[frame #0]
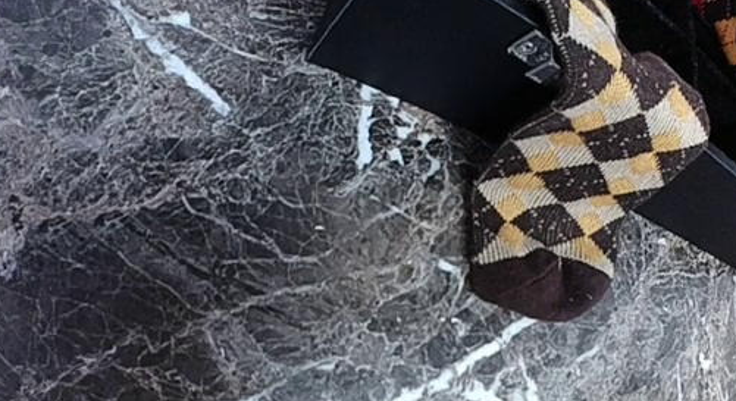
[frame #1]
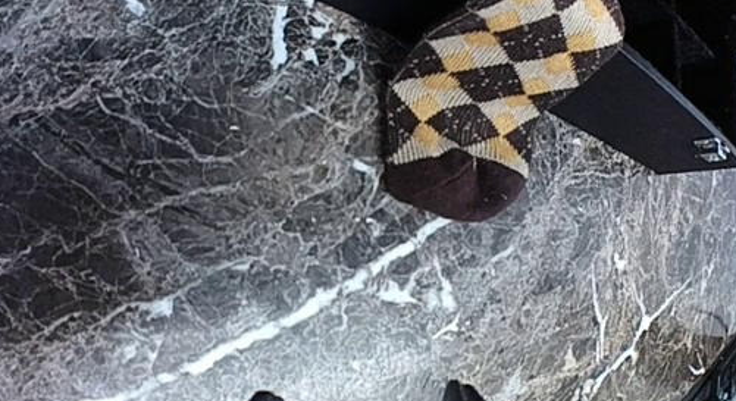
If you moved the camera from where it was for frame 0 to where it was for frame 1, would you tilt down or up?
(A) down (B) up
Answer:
A
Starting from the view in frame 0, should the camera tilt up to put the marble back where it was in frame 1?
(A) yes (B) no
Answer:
B
